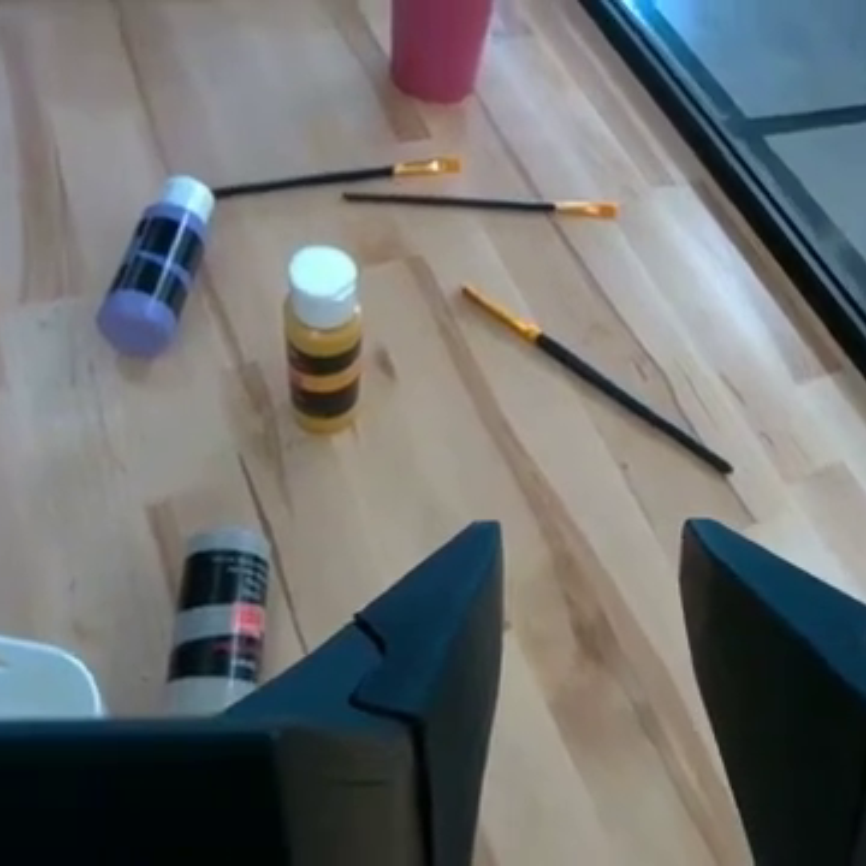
the yellow bottle lateral offset (cm; use signs: + is left) = 10
the dark-handled paintbrush at pixel (573,208) separation from fingertips (cm) = 43
the thin black paintbrush at pixel (525,328) left or right of hand = left
